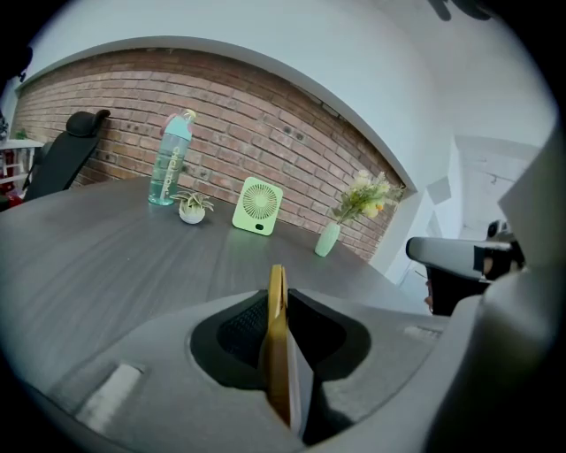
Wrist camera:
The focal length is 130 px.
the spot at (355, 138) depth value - 68.3 centimetres
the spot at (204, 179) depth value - 56.1 centimetres
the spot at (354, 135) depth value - 67.5 centimetres
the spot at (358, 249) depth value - 101.0 centimetres
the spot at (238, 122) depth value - 51.2 centimetres
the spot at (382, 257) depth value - 101.6 centimetres
